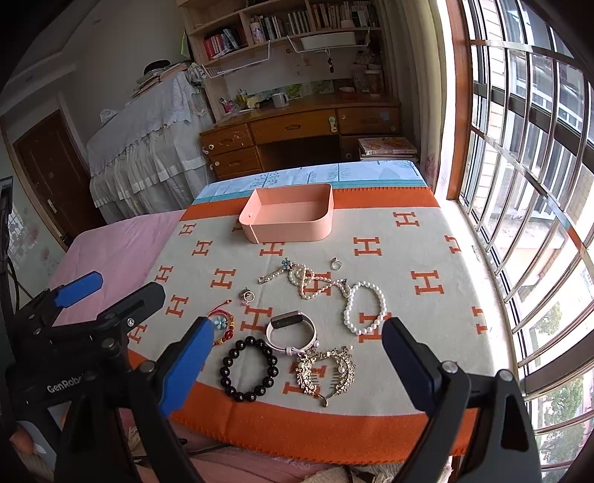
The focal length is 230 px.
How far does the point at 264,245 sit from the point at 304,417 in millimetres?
311

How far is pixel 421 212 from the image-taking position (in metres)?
0.407

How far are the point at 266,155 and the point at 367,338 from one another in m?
1.333

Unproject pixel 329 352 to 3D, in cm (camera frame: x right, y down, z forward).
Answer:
(3.9, 12.0, 26.3)

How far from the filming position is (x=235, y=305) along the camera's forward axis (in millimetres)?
355

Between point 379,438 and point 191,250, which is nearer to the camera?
point 379,438

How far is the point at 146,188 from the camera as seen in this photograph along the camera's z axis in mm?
1395

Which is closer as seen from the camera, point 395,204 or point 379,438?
point 379,438

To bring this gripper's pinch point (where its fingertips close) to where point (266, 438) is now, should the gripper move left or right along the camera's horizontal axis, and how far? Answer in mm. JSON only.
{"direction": "left", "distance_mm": 39}

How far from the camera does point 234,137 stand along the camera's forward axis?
3.897 feet

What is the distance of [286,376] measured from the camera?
0.262 metres

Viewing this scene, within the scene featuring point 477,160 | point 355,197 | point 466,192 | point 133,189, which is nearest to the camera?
point 355,197

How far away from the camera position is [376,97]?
3.293 ft

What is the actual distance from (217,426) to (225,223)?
42.8 centimetres

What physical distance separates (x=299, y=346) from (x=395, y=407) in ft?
0.493

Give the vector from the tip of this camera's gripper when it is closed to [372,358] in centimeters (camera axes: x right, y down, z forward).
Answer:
(9.3, 9.2, 12.4)

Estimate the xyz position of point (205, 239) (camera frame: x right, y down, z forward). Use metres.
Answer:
(-0.215, -0.038, 0.498)

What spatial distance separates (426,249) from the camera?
1.132 ft

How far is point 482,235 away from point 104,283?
161.7 centimetres

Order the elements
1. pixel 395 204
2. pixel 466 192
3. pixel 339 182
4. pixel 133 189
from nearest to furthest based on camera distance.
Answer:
pixel 395 204 → pixel 339 182 → pixel 466 192 → pixel 133 189

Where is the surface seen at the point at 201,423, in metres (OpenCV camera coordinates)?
(-0.132, 0.229, 0.227)

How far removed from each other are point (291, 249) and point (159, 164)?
1414 millimetres

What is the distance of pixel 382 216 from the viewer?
0.422m

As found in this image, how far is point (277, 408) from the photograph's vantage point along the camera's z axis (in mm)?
233

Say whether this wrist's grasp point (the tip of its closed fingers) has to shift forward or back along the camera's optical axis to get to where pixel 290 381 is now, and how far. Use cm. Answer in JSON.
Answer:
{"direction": "forward", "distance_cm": 12.7}

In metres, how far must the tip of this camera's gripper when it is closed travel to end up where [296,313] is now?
0.174

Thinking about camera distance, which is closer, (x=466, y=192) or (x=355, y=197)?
(x=355, y=197)
